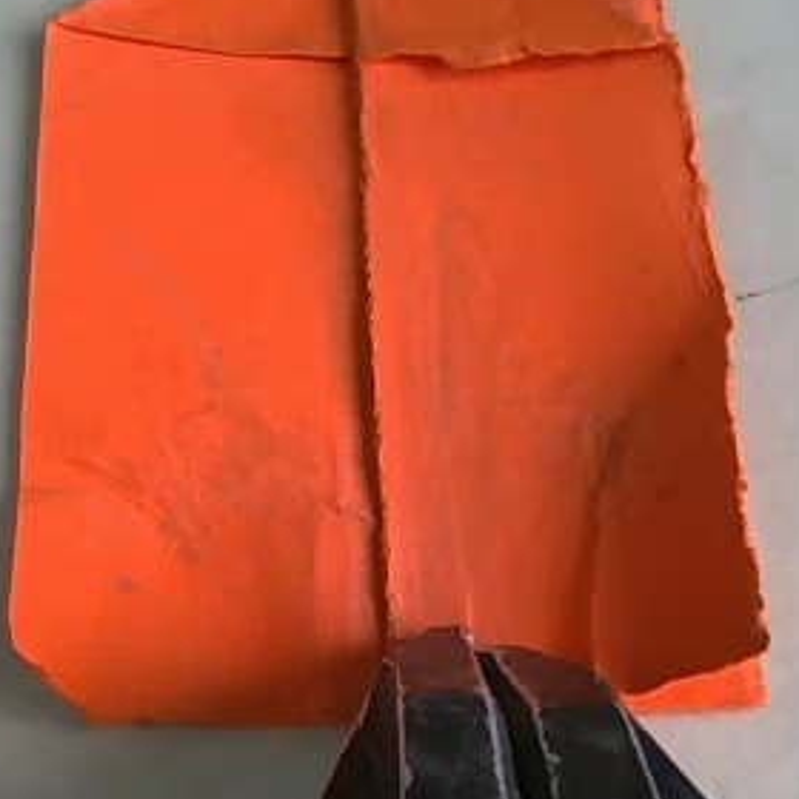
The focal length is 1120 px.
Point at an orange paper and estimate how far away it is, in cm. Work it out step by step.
Position in the image: (378, 355)
Opposite edges: (31, 304), (721, 277)
Size in pixels = √((721 − 31)² + (304 − 277)²) = 691 px
True size ≈ 7.4 cm
Distance = focal length × true size / size in pixels = 1120 × 7.4 / 691 = 12.0 cm
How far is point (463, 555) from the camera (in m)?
0.113
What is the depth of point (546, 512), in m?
0.114
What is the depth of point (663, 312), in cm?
11.9
